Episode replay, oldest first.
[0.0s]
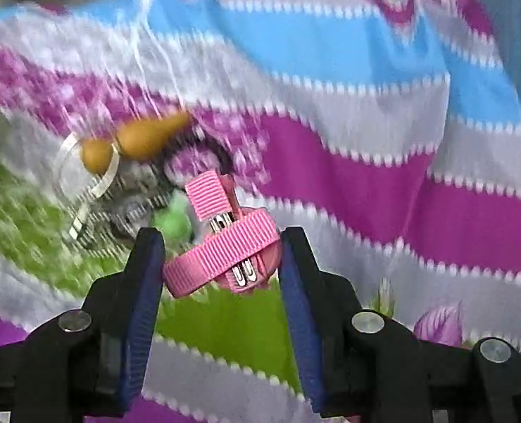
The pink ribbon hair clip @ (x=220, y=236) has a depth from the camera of 0.12 m.
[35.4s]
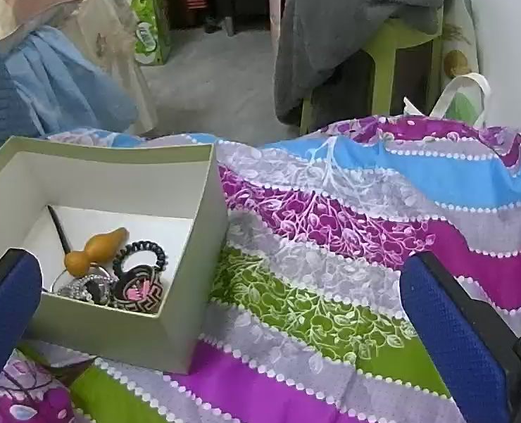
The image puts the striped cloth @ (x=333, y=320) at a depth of 0.38 m.
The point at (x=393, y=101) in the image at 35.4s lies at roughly 0.85 m from the camera.
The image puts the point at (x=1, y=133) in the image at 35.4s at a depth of 0.46 m.
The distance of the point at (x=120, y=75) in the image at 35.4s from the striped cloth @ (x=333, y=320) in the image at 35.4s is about 0.77 m.
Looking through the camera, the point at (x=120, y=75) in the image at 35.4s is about 0.90 m away.
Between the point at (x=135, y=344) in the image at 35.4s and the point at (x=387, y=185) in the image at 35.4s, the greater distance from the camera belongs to the point at (x=387, y=185) in the image at 35.4s.
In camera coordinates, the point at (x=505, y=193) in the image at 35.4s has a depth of 0.43 m.
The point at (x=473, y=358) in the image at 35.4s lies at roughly 0.08 m from the camera.
